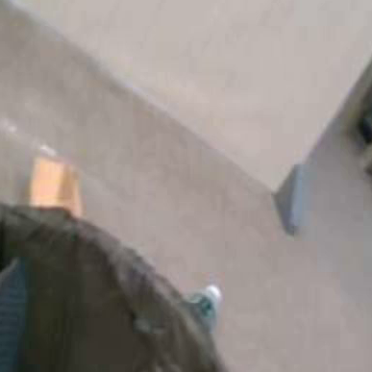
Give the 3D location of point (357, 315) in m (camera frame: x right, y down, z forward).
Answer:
(0.497, 0.283, 1.340)

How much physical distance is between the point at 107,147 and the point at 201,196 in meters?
0.271

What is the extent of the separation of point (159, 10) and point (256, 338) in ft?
2.386

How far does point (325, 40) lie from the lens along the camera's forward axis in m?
1.393

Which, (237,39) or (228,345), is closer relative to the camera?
(228,345)

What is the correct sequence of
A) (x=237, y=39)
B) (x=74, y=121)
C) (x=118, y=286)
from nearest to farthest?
(x=118, y=286) < (x=74, y=121) < (x=237, y=39)

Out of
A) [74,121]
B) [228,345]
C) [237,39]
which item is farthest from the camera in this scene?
[237,39]

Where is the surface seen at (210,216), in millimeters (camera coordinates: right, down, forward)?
(62, 61, 1189)

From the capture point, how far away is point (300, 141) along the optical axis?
153.3 centimetres

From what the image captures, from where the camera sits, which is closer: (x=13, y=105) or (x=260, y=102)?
(x=13, y=105)

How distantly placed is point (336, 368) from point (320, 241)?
19.72 inches

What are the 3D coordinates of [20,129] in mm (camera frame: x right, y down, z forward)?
(-335, -84, 952)

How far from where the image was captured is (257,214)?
1373mm

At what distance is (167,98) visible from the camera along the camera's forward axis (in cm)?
143.1

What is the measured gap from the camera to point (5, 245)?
13.57 inches

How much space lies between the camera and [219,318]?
925 mm

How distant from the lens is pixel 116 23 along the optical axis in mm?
1321

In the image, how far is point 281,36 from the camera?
1.379 meters

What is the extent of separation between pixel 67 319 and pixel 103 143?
75.5 cm

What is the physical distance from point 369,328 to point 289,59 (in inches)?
24.78

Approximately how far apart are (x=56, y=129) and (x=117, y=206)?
19.6 cm

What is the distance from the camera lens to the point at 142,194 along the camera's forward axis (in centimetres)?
106.1
